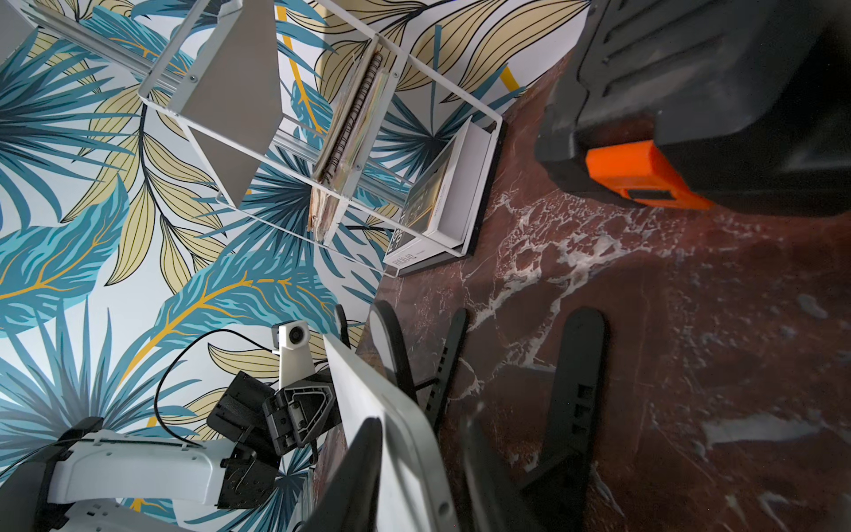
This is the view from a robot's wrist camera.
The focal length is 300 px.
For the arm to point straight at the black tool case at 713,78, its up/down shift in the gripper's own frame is 94 millimetres up.
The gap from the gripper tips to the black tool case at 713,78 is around 145 millimetres.
